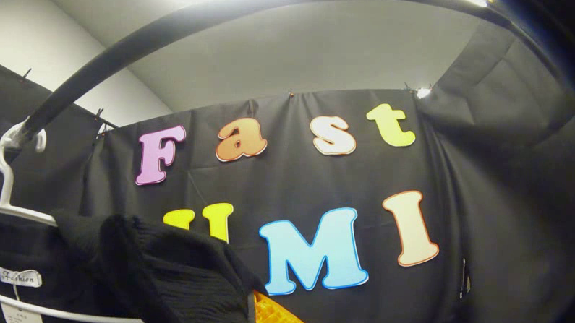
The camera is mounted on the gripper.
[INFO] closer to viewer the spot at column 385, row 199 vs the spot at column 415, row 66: the spot at column 385, row 199
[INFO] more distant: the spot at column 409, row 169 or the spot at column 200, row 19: the spot at column 409, row 169
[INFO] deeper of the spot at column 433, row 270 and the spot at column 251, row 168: the spot at column 251, row 168
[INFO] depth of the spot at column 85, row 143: 952 mm
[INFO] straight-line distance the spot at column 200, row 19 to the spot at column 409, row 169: 911 mm
